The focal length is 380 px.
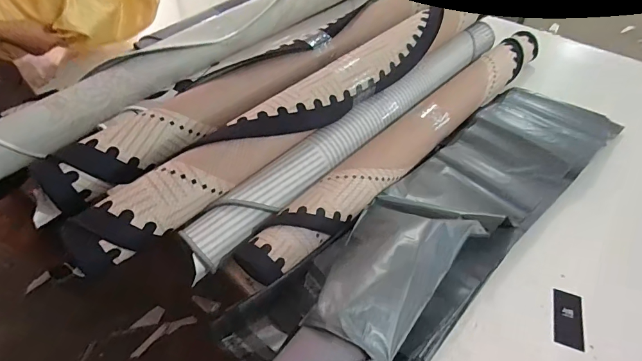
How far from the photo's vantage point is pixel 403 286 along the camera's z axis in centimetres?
46.6

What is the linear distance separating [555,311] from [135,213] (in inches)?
25.44

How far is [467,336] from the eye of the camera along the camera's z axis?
21.71 inches

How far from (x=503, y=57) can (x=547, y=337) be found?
671 mm

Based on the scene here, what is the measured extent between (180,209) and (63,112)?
1.281ft

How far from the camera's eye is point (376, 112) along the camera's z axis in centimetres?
79.9

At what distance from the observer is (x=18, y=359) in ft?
4.44

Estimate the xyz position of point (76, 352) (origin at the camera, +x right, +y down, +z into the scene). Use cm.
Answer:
(-85.4, 60.0, 132.4)

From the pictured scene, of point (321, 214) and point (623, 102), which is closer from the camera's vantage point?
point (321, 214)

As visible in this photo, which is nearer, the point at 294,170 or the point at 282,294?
the point at 282,294

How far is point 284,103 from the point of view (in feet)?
2.25

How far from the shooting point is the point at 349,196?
2.094 ft

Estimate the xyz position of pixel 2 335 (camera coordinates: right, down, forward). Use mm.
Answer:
(-1214, 591, 1444)

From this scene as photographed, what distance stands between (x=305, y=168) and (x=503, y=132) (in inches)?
17.56

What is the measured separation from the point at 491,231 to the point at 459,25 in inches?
23.31

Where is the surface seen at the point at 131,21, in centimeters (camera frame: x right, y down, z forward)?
(-56.6, -47.5, 113.4)

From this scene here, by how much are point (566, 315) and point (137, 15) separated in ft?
4.20

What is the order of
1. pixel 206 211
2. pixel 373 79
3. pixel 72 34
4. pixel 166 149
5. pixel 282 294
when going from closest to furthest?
pixel 282 294 → pixel 206 211 → pixel 166 149 → pixel 373 79 → pixel 72 34

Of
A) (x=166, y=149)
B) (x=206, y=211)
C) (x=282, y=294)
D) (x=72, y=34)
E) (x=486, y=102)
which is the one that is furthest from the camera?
(x=72, y=34)

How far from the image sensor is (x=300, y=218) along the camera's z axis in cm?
60.7

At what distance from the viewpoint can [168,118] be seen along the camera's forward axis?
685mm

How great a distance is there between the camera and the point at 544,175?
0.73 m
